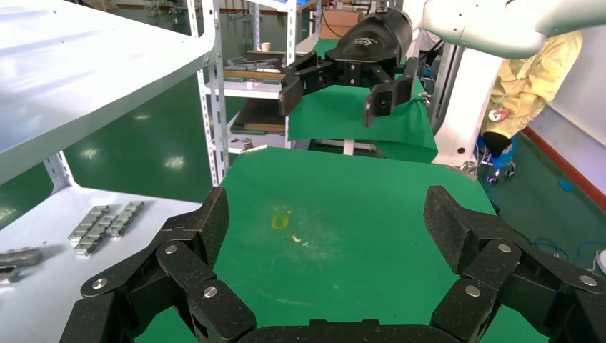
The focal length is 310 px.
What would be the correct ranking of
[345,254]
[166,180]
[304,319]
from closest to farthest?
[304,319]
[345,254]
[166,180]

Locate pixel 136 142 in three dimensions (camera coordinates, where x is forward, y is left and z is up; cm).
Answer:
(220.6, 119.1, 23.5)

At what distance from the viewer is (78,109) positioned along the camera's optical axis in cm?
32.9

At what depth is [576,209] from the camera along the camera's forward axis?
73.89 inches

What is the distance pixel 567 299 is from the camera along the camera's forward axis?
0.090m

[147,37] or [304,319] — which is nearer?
[304,319]

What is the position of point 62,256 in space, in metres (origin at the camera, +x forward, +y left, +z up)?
(0.562, 0.440, -0.149)

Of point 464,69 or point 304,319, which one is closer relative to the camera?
point 304,319

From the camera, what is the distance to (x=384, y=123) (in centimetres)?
124.5

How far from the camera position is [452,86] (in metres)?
1.477

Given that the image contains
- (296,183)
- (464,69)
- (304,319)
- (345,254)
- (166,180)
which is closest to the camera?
(304,319)

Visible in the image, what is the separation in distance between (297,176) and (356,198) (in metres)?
0.135

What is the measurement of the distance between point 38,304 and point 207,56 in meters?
0.489

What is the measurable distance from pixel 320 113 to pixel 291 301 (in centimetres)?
97.6

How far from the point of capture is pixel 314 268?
0.474 meters

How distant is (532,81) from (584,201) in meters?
1.012

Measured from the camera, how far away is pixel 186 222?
0.407 feet

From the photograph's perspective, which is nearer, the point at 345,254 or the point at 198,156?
the point at 345,254

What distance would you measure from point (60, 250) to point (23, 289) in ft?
0.276

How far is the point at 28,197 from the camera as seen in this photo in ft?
5.476

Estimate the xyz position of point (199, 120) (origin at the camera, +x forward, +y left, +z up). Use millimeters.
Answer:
(2570, 868, 456)

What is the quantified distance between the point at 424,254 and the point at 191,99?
9.462 feet

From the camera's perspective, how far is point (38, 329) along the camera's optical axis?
0.449 metres
